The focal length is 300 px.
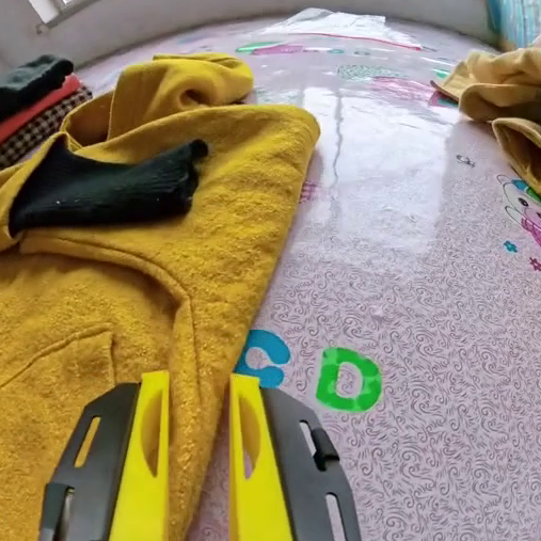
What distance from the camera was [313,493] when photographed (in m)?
0.062

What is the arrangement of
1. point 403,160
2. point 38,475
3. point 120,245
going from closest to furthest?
point 38,475, point 120,245, point 403,160

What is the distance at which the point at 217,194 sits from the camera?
0.260 m

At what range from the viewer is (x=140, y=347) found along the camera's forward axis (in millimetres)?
191

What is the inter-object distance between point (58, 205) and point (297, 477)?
34.4cm

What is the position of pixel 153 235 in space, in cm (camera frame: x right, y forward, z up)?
(-9.6, 24.4, 3.3)

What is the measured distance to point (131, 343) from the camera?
0.636 ft

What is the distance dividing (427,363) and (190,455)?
0.166 meters

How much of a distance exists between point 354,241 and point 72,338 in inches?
9.82

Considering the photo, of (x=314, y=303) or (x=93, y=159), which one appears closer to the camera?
(x=314, y=303)

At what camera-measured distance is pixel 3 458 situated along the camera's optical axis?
0.459ft

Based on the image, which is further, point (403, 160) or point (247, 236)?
point (403, 160)

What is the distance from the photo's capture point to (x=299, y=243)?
0.861ft

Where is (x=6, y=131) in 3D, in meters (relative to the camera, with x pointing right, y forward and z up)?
(-0.586, 0.529, 0.406)

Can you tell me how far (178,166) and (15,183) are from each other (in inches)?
9.63

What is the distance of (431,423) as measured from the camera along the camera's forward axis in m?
0.163

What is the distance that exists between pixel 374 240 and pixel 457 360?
11.6 cm

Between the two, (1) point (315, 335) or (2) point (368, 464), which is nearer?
(2) point (368, 464)

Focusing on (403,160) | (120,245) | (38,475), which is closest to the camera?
(38,475)

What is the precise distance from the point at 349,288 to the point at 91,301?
0.209 meters

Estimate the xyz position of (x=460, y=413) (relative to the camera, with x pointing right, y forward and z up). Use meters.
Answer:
(0.131, 0.165, -0.080)

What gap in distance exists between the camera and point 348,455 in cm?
15.4

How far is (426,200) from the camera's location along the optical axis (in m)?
0.293
